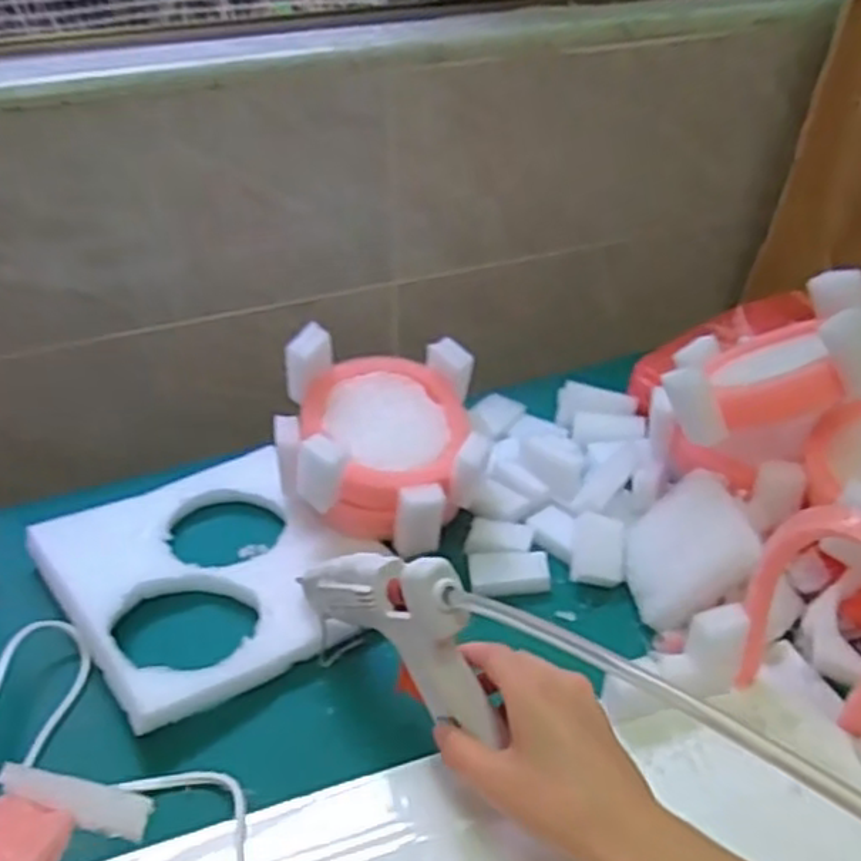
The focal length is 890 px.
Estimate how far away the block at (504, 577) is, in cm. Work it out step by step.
Edges: (468, 576), (550, 572)
Physical span ≈ 5.0 cm
Span in pixels = √((550 - 468)² + (576 - 572)²) = 82 px
Distance = focal length · physical span / span in pixels = 890 · 5.0 / 82 = 54.3 cm
